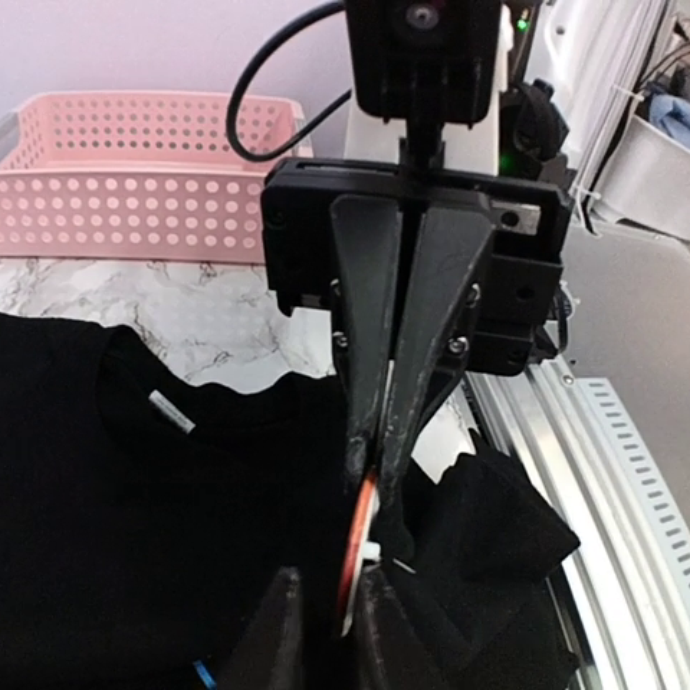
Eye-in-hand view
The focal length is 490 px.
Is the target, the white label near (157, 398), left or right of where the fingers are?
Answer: Left
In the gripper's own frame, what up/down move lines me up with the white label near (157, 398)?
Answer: Down by 5.5cm
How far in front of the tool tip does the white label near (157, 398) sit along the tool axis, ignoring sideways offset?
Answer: 16.2cm
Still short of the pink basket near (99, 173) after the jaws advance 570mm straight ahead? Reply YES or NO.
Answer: NO
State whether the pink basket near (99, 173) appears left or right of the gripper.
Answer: Left
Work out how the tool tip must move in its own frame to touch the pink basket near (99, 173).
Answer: Left by 16.1cm / up by 6.3cm / forward by 26.2cm
